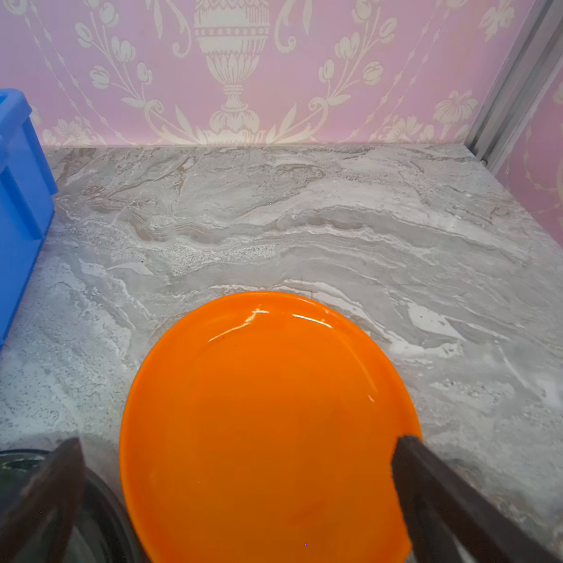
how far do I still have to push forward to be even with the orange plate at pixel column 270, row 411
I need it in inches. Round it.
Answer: 3 inches
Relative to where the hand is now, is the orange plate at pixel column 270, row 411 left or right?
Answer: right
